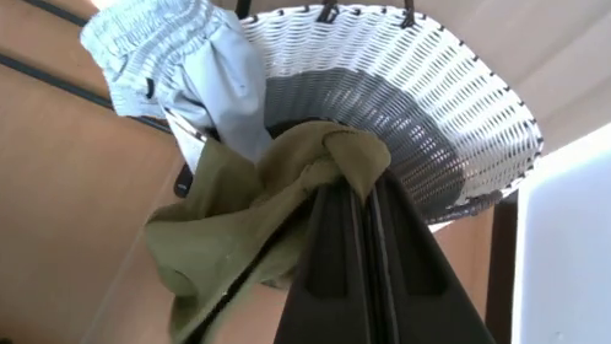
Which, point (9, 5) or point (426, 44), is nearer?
point (426, 44)

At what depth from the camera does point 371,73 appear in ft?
2.347

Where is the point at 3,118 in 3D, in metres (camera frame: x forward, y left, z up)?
(0.811, 0.585, 0.103)

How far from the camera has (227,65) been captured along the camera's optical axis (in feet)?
1.450

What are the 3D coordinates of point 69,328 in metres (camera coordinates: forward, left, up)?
(0.702, 0.408, -0.271)

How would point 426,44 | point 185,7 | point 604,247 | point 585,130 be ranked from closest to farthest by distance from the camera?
point 185,7 → point 426,44 → point 604,247 → point 585,130

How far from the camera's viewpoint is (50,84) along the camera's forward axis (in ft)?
2.822

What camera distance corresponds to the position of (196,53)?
40.9cm

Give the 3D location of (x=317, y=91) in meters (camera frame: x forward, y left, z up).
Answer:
(0.748, -0.024, 0.148)

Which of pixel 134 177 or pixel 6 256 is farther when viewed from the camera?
pixel 134 177

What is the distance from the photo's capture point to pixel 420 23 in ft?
1.972

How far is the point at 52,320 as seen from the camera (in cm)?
70.1

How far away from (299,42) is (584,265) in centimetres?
71.8

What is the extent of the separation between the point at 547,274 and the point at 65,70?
1.141 meters

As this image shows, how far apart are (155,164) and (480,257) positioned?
2.741 ft

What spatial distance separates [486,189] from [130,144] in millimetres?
701

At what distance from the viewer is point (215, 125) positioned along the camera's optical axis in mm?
461

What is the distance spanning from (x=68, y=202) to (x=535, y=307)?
3.270 ft

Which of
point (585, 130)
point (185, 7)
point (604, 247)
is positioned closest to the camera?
point (185, 7)

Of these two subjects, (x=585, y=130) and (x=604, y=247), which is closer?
(x=604, y=247)

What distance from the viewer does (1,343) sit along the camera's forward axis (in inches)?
26.22

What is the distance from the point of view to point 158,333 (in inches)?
29.09
